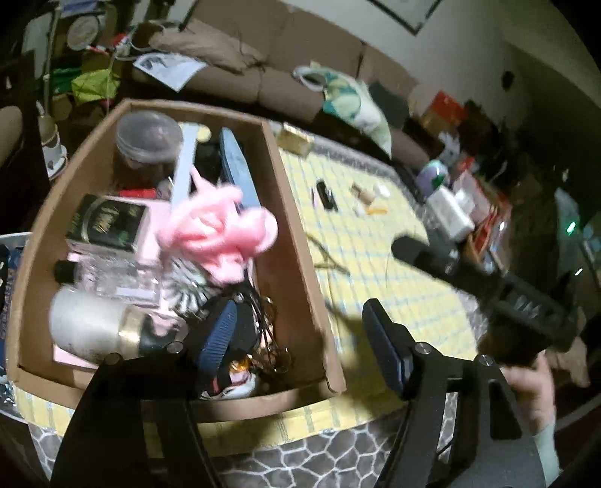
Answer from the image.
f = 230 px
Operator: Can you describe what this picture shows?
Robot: A gripper's black jaws reach toward an open box of assorted small items on a table with a yellow checked cloth, in a cluttered room with a brown sofa behind.
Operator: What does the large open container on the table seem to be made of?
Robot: It seems to be made of brown cardboard.
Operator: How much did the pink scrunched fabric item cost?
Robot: Can't tell from the photo.
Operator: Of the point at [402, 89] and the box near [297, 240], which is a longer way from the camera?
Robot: The point at [402, 89].
